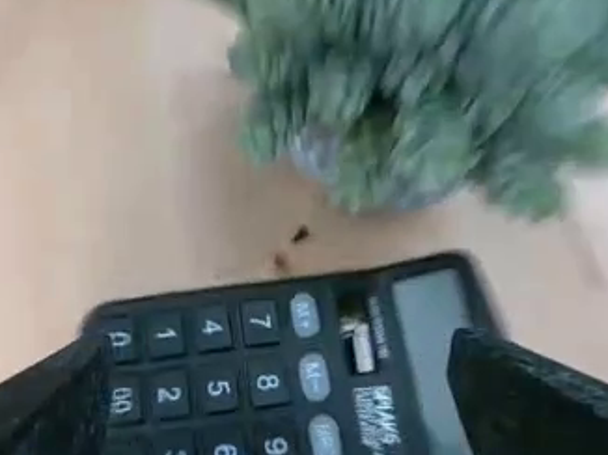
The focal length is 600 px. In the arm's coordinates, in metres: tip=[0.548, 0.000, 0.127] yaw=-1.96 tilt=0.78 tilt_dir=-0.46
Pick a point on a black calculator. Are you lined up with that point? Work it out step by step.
Black calculator: at (265, 424)
Going straight down, the gripper lands at: (231, 430)
Offset right in the image ≈ 0.012 m
Offset up in the image ≈ 0.002 m
Image right, in the arm's axes = (cos(yaw), sin(yaw)) = (cos(-1.96), sin(-1.96)) = (-0.379, -0.925)
Image up, in the arm's axes = (-sin(yaw), cos(yaw)) = (0.925, -0.379)
Move = offset right × image right + offset up × image up = 0.012 × (-0.379, -0.925) + 0.002 × (0.925, -0.379) = (-0.003, -0.012) m
Goal = tip + move = (0.548, 0.000) + (-0.003, -0.012) = (0.545, -0.012) m
Distance to move = √((-0.003)² + (-0.012)²) = 0.012 m
Lined up (within 0.02 m)? 0.012 < 0.02, so yes
